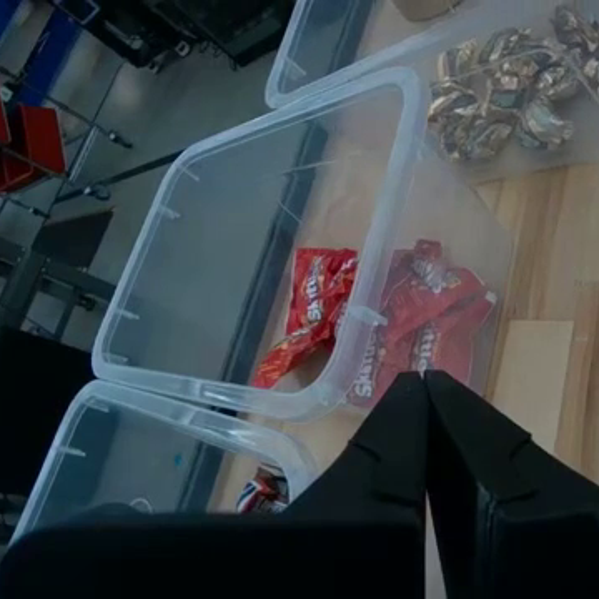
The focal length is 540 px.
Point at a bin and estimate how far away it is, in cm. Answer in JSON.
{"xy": [197, 290], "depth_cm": 44.9}
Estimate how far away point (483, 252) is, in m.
0.35
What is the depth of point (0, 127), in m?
3.18
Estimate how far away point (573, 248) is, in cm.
33.9
